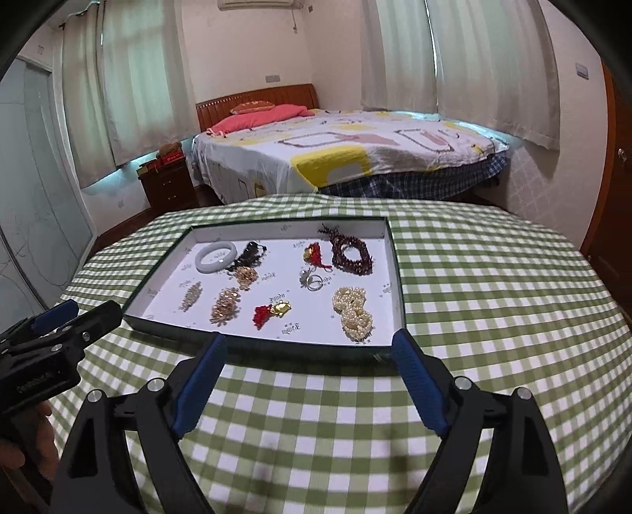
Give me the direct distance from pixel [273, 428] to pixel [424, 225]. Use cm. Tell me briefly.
Approximately 35.2 centimeters.
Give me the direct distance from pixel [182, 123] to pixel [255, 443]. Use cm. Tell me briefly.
Approximately 250.8 centimeters.
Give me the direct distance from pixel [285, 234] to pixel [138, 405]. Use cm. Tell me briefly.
Approximately 32.9 centimeters.
